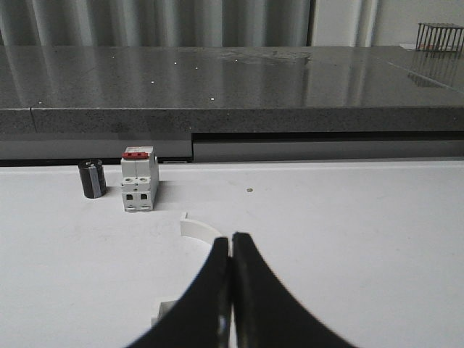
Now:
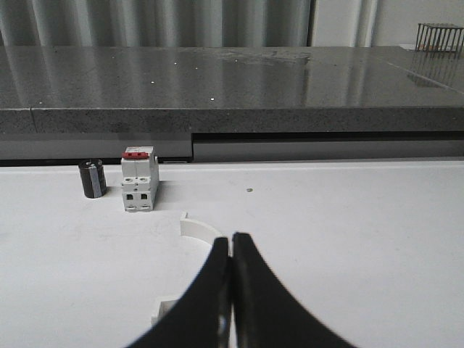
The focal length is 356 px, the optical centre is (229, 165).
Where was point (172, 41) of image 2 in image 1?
[172, 41]
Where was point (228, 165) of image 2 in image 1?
[228, 165]
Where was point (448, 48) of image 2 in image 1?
[448, 48]
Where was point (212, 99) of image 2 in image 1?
[212, 99]
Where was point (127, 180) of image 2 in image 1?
[127, 180]
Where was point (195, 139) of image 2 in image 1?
[195, 139]
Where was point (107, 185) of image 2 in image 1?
[107, 185]
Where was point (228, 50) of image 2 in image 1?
[228, 50]
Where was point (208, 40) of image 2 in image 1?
[208, 40]
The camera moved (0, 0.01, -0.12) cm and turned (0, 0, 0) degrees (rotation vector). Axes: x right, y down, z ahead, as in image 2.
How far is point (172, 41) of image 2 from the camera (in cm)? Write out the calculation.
Match in image 1: (172, 41)
Lens distortion: small
Corrected for the turn = (172, 41) rotated by (0, 0, 0) degrees = (172, 41)
Parallax in x = 172 - 172 = 0 px, too small to triangulate
Depth ≈ 108.3 cm
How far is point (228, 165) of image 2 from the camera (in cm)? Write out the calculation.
Match in image 1: (228, 165)
Lens distortion: small
Corrected for the turn = (228, 165) rotated by (0, 0, 0) degrees = (228, 165)
Parallax in x = 228 - 228 = 0 px, too small to triangulate
Depth ≈ 56.8 cm
